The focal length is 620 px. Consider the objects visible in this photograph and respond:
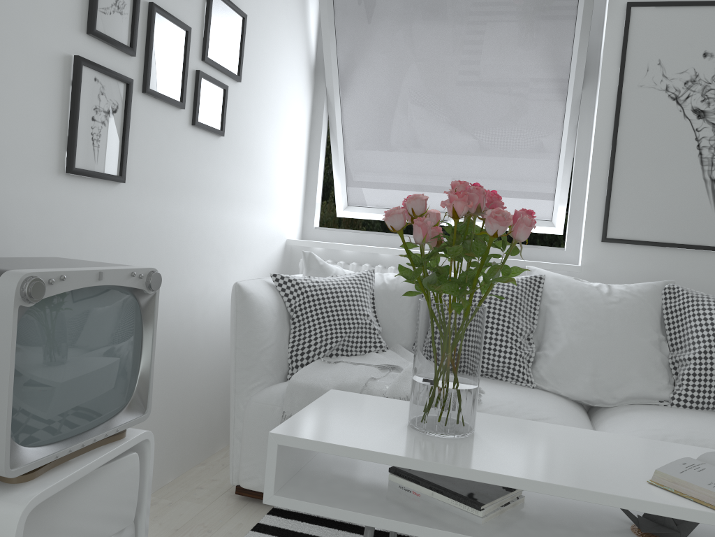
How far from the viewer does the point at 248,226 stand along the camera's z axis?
272 centimetres

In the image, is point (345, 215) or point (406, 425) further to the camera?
point (345, 215)

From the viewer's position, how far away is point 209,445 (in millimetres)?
2563

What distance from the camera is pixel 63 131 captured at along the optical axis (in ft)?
5.26

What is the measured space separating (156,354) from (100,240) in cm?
50

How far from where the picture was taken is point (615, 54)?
2792 millimetres

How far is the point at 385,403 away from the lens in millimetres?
1694

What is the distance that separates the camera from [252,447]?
213 cm

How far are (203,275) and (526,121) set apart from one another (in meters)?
1.81

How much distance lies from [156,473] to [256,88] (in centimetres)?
159

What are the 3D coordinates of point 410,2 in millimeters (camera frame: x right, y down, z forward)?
(258, -1285, 2996)

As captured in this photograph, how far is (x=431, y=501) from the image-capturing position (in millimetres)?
1393

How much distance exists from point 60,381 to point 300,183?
2234mm

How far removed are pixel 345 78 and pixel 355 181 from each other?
588mm

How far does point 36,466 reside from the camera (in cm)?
109

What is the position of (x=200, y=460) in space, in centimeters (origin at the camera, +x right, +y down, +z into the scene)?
(-63, 77, 250)

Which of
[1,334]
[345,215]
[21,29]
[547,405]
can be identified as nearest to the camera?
[1,334]

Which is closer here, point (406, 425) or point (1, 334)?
point (1, 334)

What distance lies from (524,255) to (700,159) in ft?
2.84

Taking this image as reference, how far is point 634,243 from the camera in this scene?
278cm

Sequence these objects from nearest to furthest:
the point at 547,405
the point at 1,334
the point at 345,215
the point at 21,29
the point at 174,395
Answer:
the point at 1,334, the point at 21,29, the point at 547,405, the point at 174,395, the point at 345,215

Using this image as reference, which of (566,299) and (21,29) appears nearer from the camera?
(21,29)

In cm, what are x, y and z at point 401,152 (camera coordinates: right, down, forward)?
(24, -64, 341)
